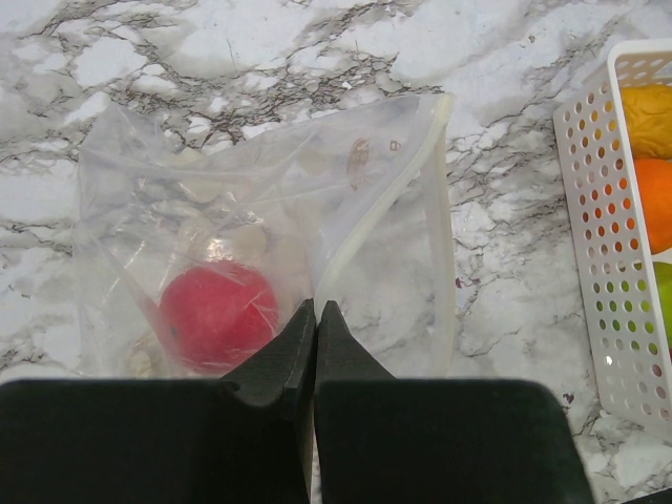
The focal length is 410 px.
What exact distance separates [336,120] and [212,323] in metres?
0.206

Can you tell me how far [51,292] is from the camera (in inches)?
12.42

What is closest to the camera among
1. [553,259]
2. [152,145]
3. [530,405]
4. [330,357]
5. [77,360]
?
[530,405]

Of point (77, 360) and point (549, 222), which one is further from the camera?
point (549, 222)

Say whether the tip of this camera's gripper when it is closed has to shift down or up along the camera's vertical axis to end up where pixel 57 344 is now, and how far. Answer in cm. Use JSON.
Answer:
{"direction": "down", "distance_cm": 4.8}

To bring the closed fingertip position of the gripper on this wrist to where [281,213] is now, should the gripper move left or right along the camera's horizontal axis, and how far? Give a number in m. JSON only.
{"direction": "left", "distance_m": 0.040}

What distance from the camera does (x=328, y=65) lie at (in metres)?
0.361

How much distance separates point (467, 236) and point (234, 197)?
200mm

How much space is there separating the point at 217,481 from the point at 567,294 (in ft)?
1.262

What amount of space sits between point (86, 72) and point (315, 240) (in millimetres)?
238

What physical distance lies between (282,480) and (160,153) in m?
0.329

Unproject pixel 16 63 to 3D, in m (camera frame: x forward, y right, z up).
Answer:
(0.334, -0.265, 0.159)

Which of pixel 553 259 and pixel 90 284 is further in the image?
pixel 553 259

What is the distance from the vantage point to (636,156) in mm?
335

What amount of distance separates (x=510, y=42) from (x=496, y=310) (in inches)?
9.86

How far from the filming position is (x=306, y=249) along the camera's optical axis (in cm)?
32.6

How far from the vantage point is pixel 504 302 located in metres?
0.351

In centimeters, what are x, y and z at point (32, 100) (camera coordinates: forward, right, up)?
(33.2, -25.1, 12.8)

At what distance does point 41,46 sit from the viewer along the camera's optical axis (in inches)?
13.30

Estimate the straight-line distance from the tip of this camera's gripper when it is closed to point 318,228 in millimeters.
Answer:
188

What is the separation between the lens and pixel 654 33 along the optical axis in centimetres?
40.0

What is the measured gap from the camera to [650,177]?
0.994 ft

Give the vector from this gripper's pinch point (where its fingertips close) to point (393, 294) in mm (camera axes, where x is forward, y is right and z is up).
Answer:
(193, 51, -12)

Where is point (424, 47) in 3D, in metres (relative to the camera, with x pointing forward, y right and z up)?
(0.373, 0.078, 0.191)

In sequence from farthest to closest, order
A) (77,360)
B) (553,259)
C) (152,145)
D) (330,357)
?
1. (553,259)
2. (152,145)
3. (77,360)
4. (330,357)

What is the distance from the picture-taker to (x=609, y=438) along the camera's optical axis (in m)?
0.346

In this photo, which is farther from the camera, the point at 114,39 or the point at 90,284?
the point at 114,39
